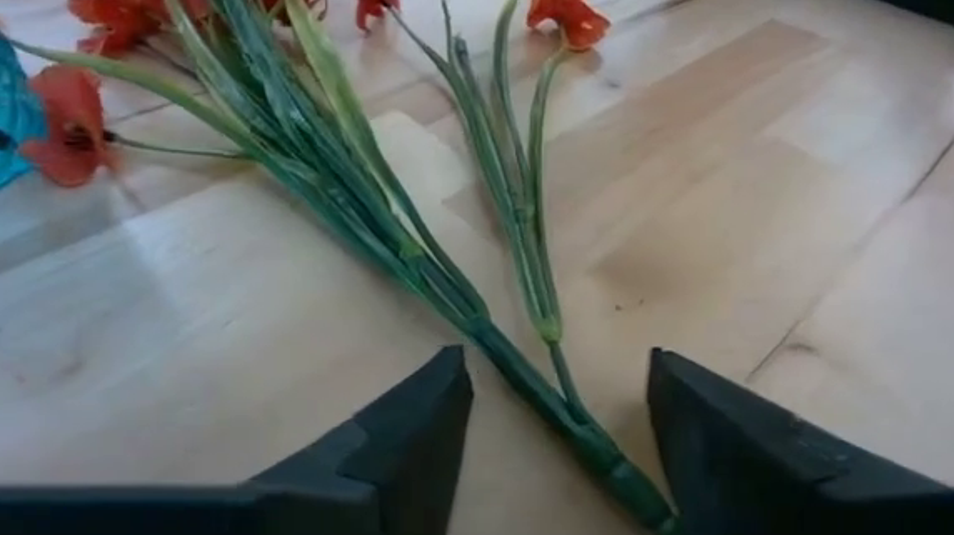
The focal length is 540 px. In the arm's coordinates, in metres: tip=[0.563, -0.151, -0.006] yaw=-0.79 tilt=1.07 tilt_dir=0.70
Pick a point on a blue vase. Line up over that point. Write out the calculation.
Blue vase: pixel (5, 105)
Going straight down, the gripper lands at: (558, 372)
Offset right in the picture: about -0.130 m
Offset up in the picture: about 0.055 m
Picture right, in the arm's axes = (cos(yaw), sin(yaw)) = (cos(-0.79), sin(-0.79)) = (0.704, -0.710)
Picture up, in the arm's axes = (-sin(yaw), cos(yaw)) = (0.710, 0.704)
Move = offset right * picture right + offset up * picture up = -0.130 * (0.704, -0.710) + 0.055 * (0.710, 0.704) = (-0.052, 0.131) m
Target = tip + move = (0.563, -0.151) + (-0.052, 0.131) = (0.511, -0.020) m
Length of the move = sqrt((-0.052)^2 + 0.131^2) = 0.141 m
Lined up to begin with (within 0.02 m)? 0.141 >= 0.02, so no
